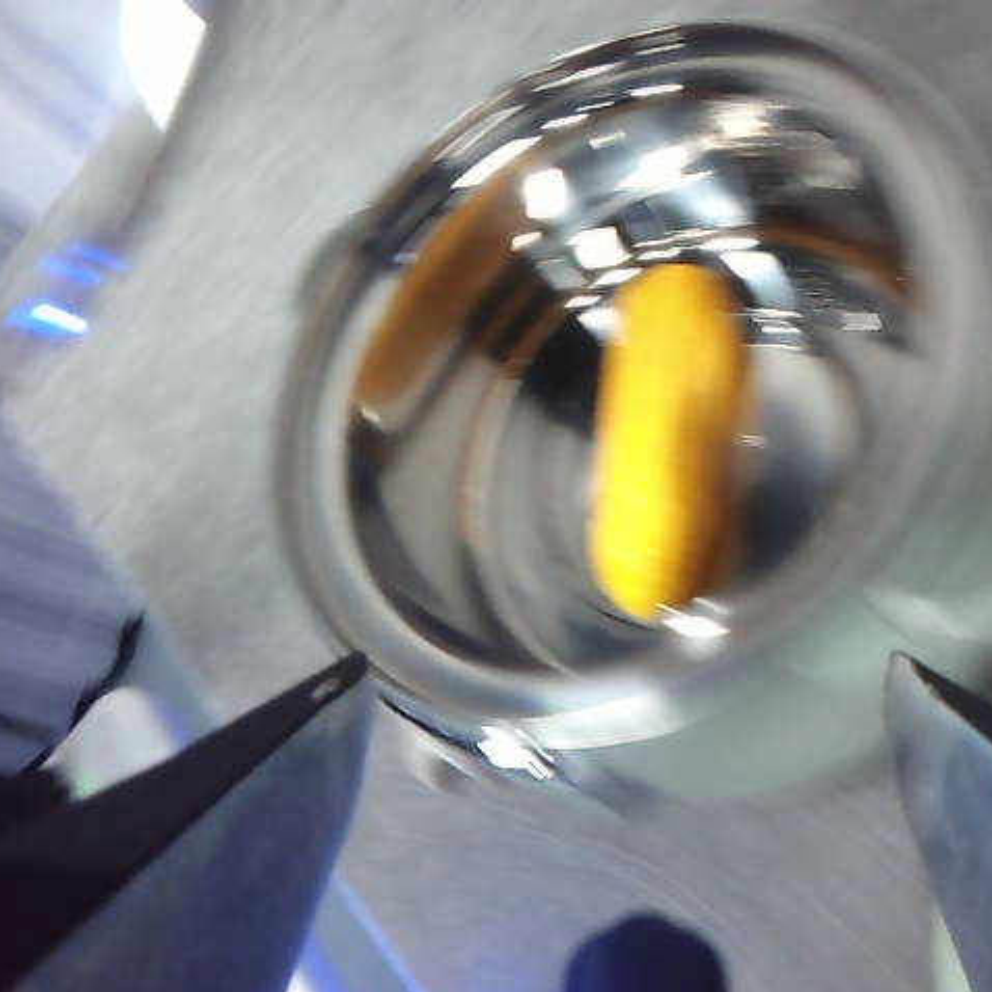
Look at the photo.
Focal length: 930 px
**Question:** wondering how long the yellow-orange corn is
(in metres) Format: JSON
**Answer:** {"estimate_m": 0.129}

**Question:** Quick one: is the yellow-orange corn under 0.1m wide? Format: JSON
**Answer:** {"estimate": true}

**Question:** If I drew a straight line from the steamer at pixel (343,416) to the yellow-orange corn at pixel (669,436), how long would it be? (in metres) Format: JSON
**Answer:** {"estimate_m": 0.113}

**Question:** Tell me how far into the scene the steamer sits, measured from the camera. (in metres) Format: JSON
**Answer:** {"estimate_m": 0.324}

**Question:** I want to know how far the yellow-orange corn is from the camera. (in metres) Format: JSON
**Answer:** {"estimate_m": 0.312}

